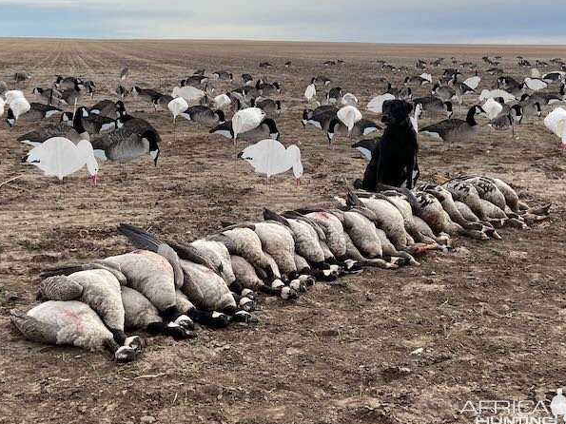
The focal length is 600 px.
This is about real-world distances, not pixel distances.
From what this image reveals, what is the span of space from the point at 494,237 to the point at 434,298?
2.91 m

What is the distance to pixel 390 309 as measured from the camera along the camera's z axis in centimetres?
689

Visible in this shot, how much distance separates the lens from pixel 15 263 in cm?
793

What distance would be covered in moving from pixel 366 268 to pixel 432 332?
1.88m

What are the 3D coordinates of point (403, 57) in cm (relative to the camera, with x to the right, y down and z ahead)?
(1586, -2029, 7890)

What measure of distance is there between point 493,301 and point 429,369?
205 cm

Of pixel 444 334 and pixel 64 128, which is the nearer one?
pixel 444 334

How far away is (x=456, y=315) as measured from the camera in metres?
6.78

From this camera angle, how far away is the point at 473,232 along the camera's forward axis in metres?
9.58

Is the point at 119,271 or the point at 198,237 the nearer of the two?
the point at 119,271

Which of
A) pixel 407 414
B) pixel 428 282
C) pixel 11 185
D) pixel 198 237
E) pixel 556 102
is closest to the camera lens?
pixel 407 414

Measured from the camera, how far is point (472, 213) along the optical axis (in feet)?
32.9

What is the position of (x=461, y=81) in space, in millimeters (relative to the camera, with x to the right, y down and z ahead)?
(11320, -8279, 38041)

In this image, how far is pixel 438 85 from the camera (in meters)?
31.4

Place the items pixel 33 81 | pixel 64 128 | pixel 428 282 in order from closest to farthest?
pixel 428 282 → pixel 64 128 → pixel 33 81

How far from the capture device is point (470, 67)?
5523 cm

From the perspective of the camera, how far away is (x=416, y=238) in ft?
29.5

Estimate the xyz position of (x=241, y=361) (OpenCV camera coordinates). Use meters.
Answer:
(-0.39, 1.39, 5.60)

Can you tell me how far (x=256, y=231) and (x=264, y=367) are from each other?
2155mm

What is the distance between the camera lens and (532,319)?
264 inches

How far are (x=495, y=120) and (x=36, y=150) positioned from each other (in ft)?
47.6

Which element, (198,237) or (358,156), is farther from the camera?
(358,156)

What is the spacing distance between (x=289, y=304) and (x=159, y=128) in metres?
14.8
